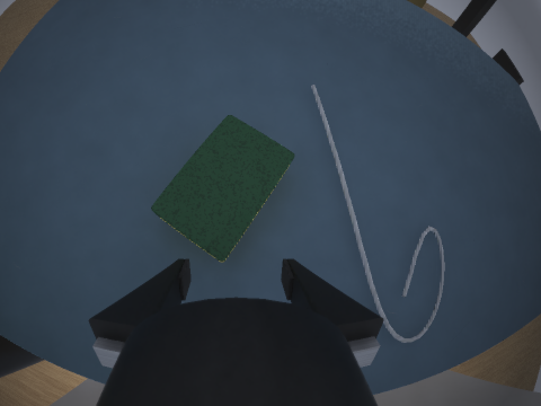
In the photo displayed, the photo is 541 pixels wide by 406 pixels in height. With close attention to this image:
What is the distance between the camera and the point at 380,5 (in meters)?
0.344

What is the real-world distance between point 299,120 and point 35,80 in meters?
0.331

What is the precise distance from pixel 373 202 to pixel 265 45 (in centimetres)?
20.1

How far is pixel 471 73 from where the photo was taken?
0.352 m

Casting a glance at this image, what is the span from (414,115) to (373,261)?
0.615 feet

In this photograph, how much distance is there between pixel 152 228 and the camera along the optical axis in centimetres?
16.2

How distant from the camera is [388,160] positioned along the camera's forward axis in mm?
219

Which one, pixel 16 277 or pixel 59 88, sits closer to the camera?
pixel 16 277

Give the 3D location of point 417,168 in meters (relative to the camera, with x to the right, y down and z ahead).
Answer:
(0.158, -0.036, 0.225)

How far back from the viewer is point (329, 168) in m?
0.202

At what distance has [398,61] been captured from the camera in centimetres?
28.0

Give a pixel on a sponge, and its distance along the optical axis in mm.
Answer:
[223,186], 152 mm

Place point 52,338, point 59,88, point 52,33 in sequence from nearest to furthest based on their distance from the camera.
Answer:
point 52,338
point 59,88
point 52,33

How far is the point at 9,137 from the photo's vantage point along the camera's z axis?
5.86 inches

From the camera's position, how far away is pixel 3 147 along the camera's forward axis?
144mm

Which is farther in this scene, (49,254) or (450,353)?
(450,353)

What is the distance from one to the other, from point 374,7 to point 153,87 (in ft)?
1.434

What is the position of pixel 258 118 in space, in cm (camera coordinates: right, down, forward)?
(-0.9, -7.3, 20.3)
